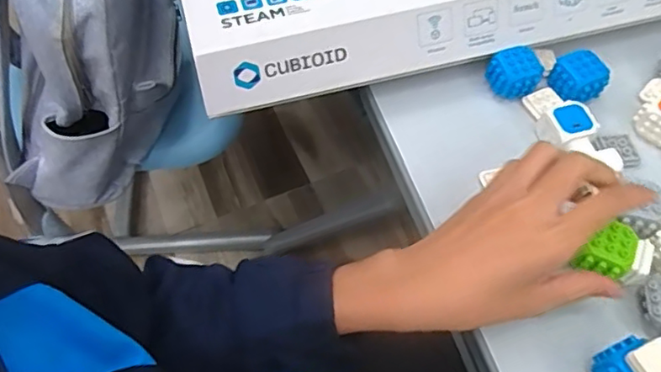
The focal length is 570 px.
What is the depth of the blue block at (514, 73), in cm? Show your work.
Opposite edges: (484, 73), (544, 73)
Physical size ~ 4.9 cm
Apparent size = 544 - 484 = 60 px
Distance from the camera = focal length * physical size / apparent size = 570 * 4.9 / 60 = 46.5 cm
